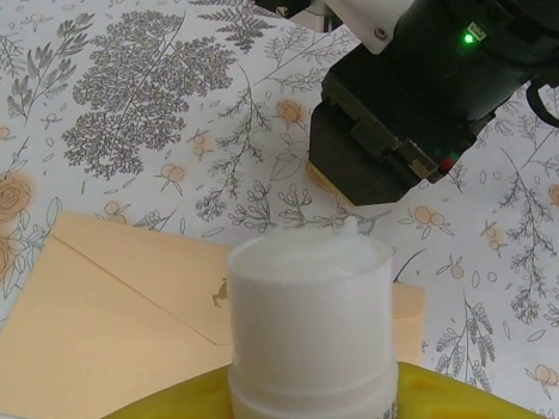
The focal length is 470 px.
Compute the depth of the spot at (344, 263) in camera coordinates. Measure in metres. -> Roughly 0.059 m.
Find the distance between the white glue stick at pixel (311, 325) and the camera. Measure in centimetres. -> 5.6 cm, roughly.
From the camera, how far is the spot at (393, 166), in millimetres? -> It's 219 mm away.
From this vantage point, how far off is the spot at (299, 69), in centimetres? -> 35.4 cm from the camera.
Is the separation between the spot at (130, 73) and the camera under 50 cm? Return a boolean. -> True
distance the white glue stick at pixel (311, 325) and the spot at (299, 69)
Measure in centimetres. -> Approximately 32.1 cm.
